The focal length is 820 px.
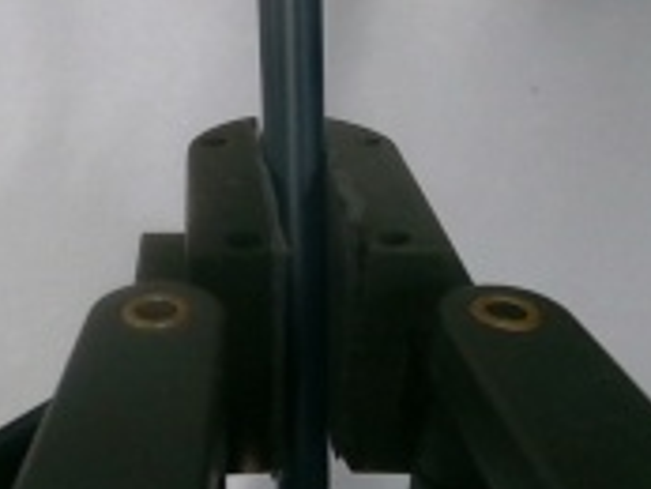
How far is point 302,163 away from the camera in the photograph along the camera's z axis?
10.2cm

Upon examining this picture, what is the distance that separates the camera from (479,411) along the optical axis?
0.071 m

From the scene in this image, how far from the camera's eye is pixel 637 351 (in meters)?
0.175

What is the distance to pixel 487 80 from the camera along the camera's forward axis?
0.192 m

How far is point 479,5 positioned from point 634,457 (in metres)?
0.155

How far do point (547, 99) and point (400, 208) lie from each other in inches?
4.23

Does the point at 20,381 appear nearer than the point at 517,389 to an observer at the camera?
No

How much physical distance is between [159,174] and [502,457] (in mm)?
120

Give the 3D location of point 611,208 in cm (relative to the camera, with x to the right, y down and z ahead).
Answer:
(6.2, -0.8, 18.6)

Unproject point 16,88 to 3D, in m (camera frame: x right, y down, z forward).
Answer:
(-0.067, -0.034, 0.172)

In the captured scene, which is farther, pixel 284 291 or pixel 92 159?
pixel 92 159

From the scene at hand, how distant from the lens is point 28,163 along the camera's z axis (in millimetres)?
167

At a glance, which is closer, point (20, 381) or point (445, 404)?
point (445, 404)

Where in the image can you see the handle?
(287, 1)

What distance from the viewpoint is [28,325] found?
0.509 feet

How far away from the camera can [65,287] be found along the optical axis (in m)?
0.159

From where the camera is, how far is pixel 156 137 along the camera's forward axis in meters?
0.174

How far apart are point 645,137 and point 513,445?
14.6cm
